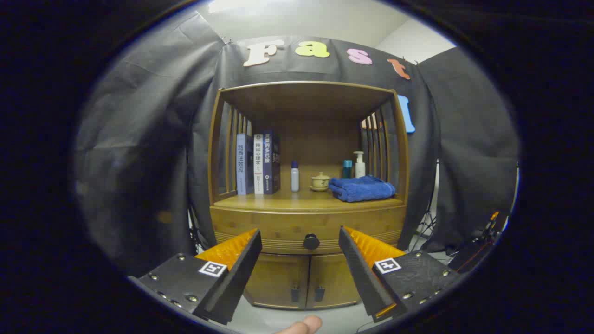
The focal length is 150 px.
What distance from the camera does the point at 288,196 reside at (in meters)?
0.499

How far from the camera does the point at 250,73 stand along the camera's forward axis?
67.0 cm

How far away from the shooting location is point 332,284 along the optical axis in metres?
0.343

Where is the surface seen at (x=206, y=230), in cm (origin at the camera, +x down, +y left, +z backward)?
(35.1, 50.0, -64.5)

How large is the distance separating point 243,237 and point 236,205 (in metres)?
0.261

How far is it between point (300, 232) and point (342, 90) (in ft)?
1.522

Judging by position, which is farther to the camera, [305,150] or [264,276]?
[305,150]

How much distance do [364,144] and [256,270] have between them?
2.354 feet

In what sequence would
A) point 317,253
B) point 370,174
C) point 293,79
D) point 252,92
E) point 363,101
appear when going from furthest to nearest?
point 293,79 → point 370,174 → point 363,101 → point 252,92 → point 317,253

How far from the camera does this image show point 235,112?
0.498m

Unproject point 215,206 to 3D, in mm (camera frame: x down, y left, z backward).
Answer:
(99, 225, -348)

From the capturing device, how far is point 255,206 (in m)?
0.369

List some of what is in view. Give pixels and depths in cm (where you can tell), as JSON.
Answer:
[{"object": "dark knob", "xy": [311, 241], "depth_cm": 29.3}, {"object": "wooden cabinet", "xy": [306, 185]}, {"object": "folded blue towel", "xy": [362, 188], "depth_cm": 39.4}, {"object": "countertop", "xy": [278, 200], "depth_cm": 43.5}]

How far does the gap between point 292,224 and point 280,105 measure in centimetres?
45.8

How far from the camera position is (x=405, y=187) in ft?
1.133

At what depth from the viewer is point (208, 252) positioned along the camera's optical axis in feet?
0.278

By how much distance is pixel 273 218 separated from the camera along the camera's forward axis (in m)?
0.332

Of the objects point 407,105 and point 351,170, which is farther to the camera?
point 407,105
